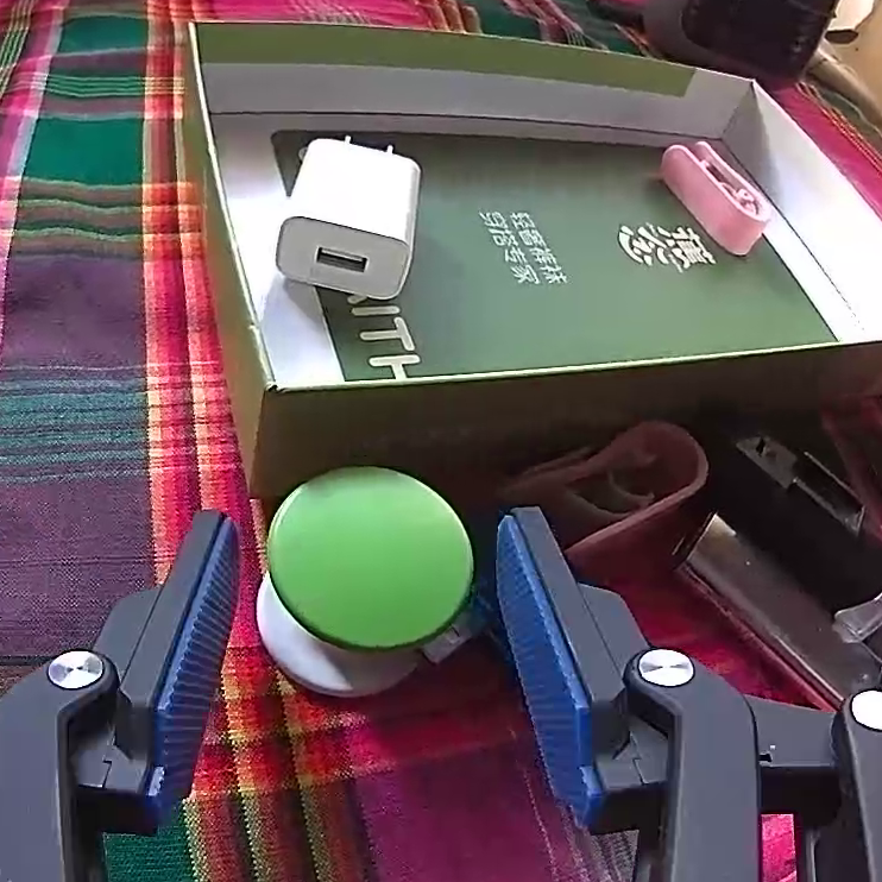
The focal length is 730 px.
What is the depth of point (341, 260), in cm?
18.3
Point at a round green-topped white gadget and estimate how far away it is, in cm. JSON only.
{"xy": [371, 562], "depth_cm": 11.2}
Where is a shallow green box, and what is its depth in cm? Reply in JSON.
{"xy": [603, 390], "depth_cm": 14.6}
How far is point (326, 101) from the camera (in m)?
0.241
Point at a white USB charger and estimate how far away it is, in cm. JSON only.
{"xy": [347, 230], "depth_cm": 17.6}
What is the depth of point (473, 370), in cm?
18.1
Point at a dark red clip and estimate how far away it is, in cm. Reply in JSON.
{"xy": [615, 485], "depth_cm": 15.4}
